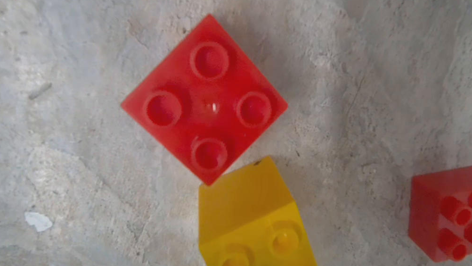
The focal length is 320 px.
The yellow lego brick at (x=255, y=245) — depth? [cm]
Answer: 10.3 centimeters
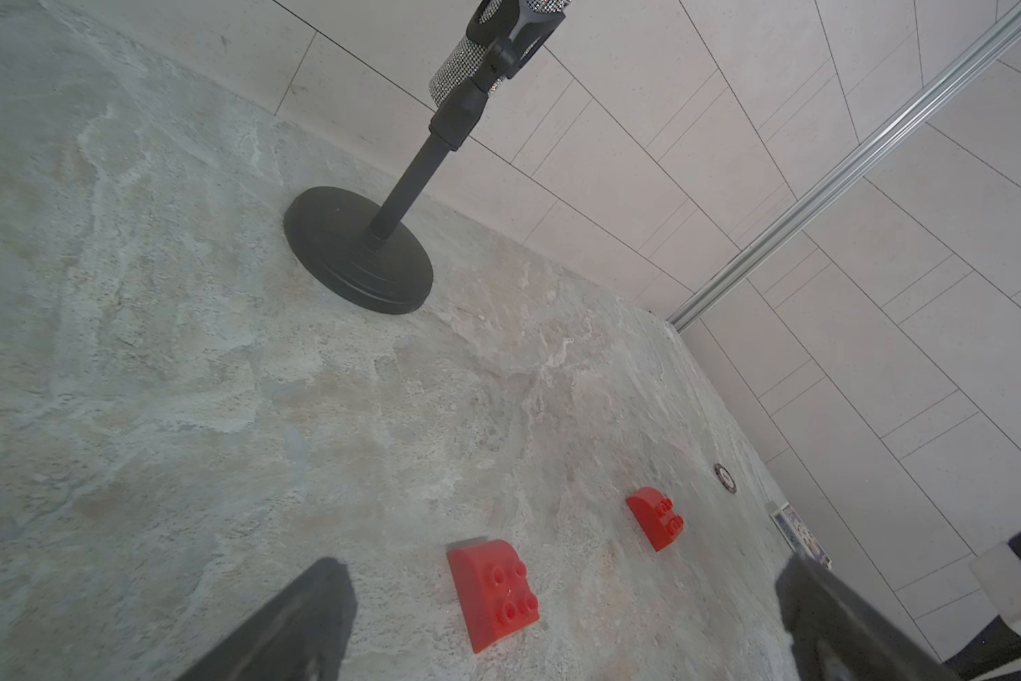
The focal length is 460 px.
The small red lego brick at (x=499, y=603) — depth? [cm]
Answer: 22.1 centimeters
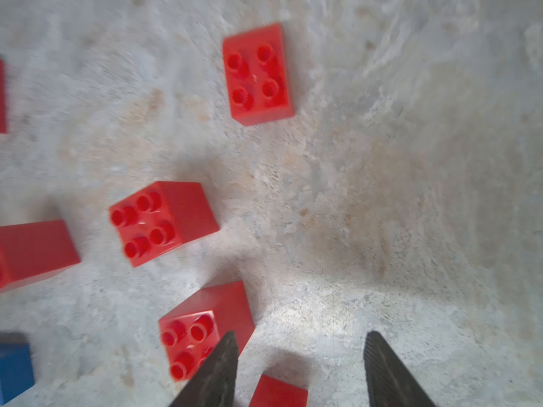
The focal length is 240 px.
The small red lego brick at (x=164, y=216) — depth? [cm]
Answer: 12.0 centimeters
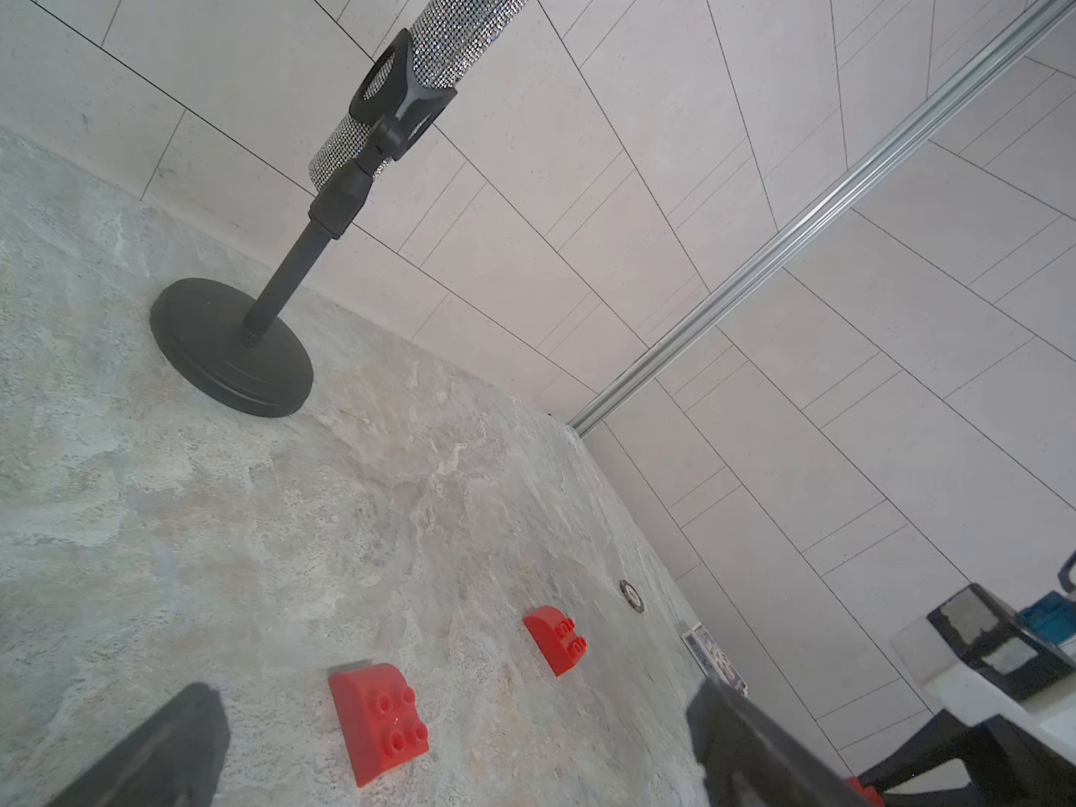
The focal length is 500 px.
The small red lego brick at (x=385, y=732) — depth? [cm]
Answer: 22.2 centimeters
